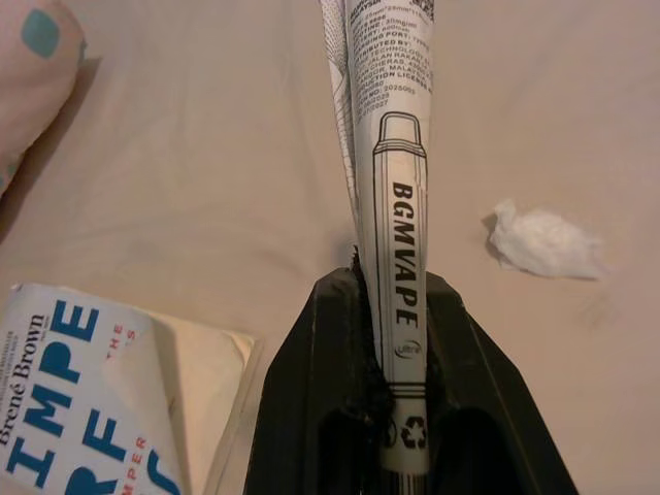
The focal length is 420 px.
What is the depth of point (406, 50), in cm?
7.9
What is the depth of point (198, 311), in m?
0.31
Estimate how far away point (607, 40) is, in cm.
34.0
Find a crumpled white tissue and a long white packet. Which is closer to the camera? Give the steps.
Crumpled white tissue: at (546, 242), depth ~ 26.1 cm
Long white packet: at (397, 155), depth ~ 7.1 cm
Comparison: 7.1 < 26.1
Closer to the camera: long white packet
